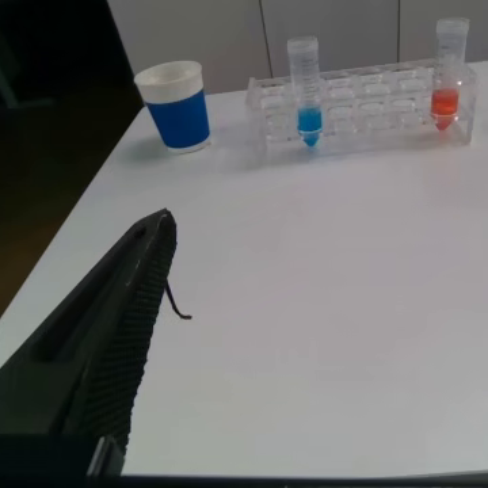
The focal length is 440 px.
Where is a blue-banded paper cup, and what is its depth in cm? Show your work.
Pixel: (183, 124)
Opposite edges: (166, 62), (178, 152)
Span in the image = sqrt((178 - 166)^2 + (152 - 62)^2) = 91 px
Physical span ≈ 10.9 cm
Depth = focal length * physical span / span in the image = 440 * 10.9 / 91 = 52.7 cm
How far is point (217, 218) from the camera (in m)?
0.42
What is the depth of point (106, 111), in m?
2.77
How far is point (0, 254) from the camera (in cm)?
177.8
